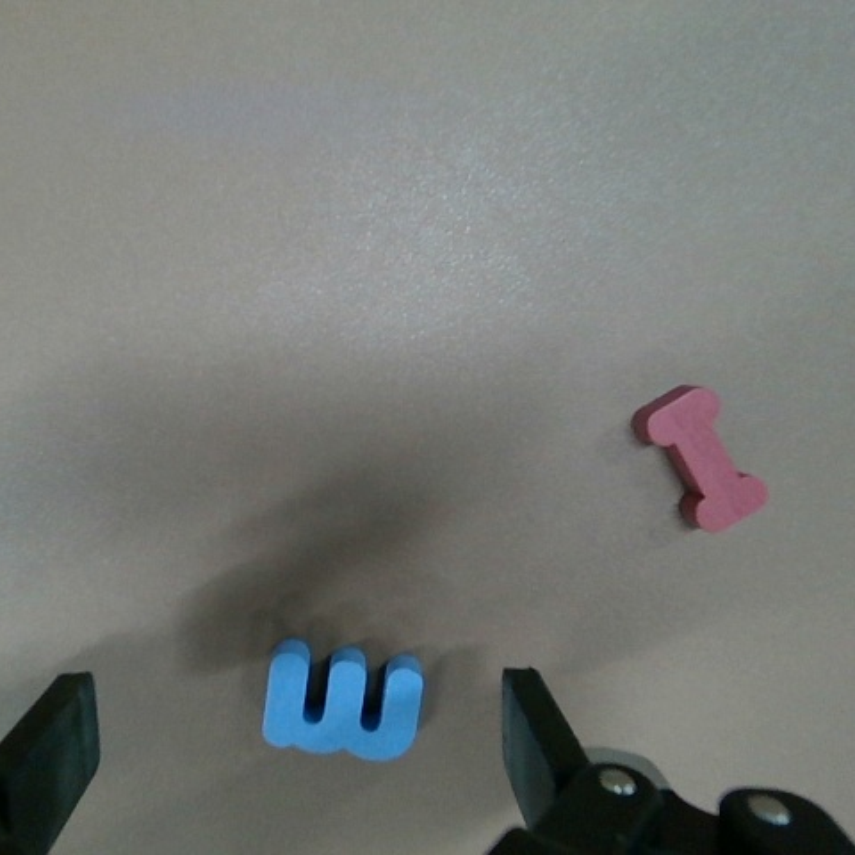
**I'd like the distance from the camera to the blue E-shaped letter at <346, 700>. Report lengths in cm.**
16.0

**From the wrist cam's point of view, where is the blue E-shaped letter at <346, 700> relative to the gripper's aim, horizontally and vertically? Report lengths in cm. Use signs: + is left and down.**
[-1.1, 0.3]

